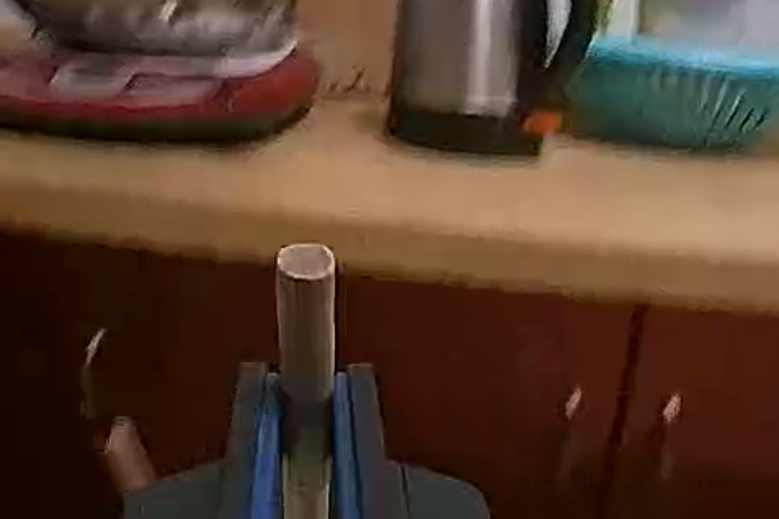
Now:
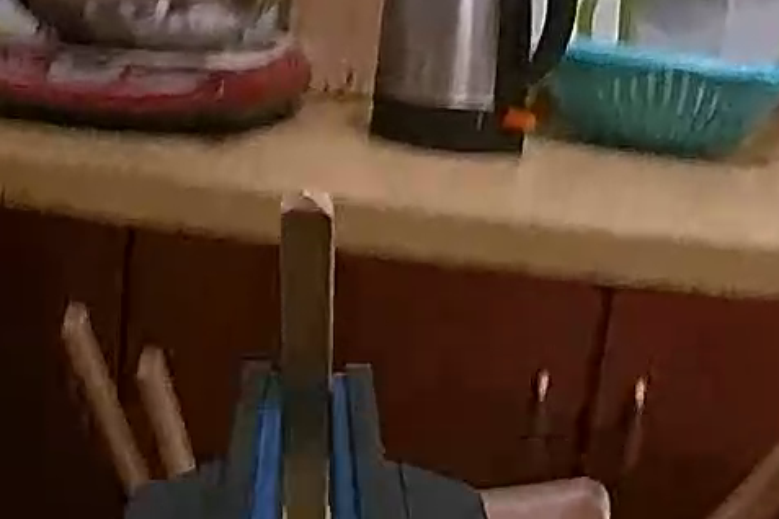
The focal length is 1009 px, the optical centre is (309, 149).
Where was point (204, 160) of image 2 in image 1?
[216, 172]
